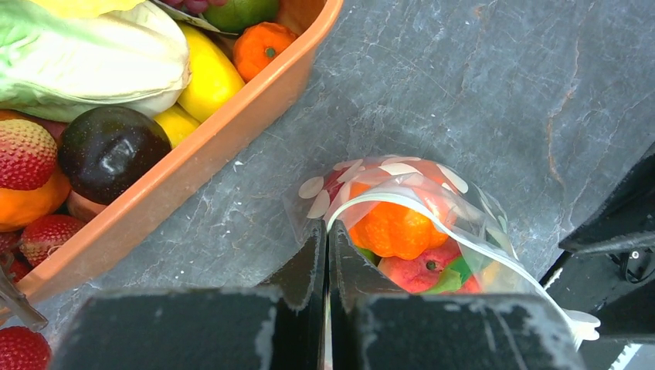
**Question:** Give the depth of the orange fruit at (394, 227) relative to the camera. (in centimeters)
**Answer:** 22.0 centimeters from the camera.

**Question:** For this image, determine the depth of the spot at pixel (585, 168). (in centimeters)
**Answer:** Roughly 39.2 centimeters from the viewpoint.

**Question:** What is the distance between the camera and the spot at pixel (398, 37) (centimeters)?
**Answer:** It's 38.2 centimeters away.

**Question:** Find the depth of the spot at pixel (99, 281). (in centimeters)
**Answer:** I'd say 32.9 centimeters.

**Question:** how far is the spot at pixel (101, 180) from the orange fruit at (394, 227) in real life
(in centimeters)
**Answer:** Roughly 18.2 centimeters in a straight line.

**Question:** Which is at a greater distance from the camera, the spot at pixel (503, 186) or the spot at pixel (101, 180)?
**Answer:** I'd go with the spot at pixel (503, 186).

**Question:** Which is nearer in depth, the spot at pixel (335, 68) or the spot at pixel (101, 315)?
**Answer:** That would be the spot at pixel (101, 315).

